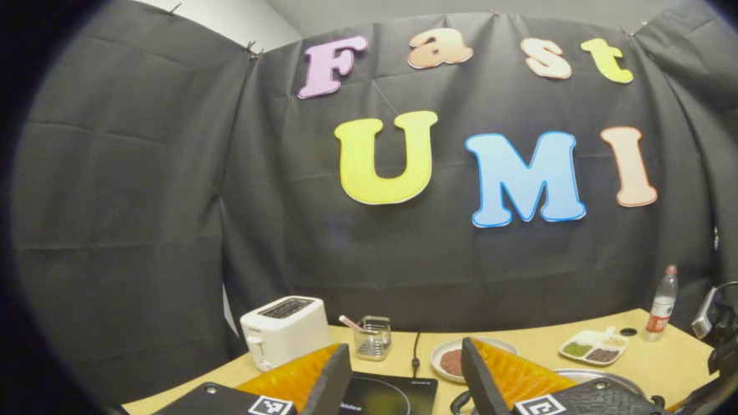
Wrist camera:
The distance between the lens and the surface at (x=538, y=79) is 28.4 inches.
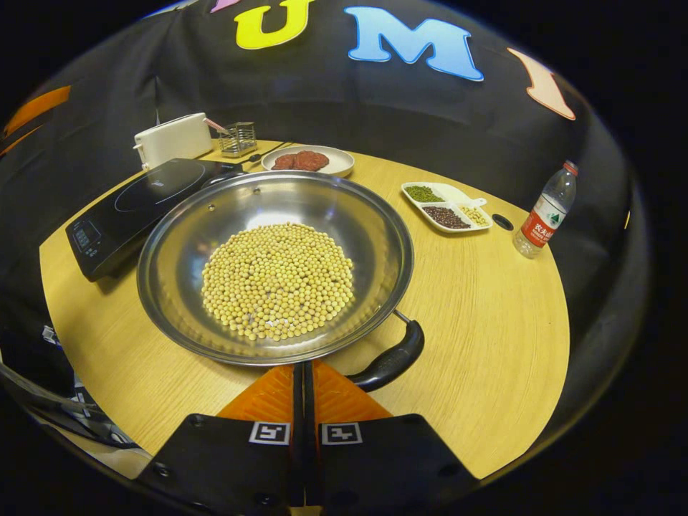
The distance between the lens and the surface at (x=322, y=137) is 25.0 inches.
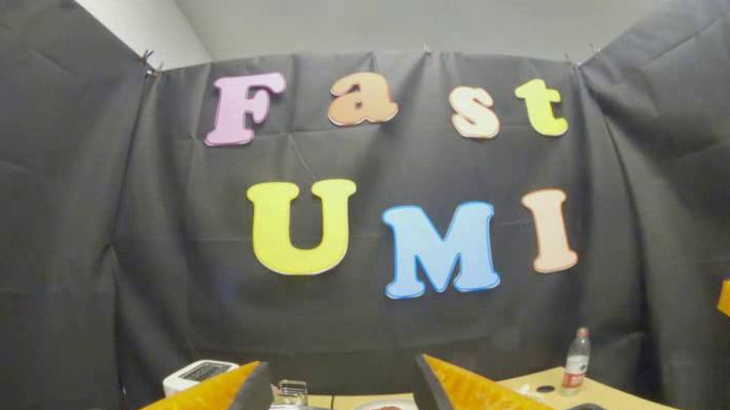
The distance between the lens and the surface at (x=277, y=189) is 42.8 inches.
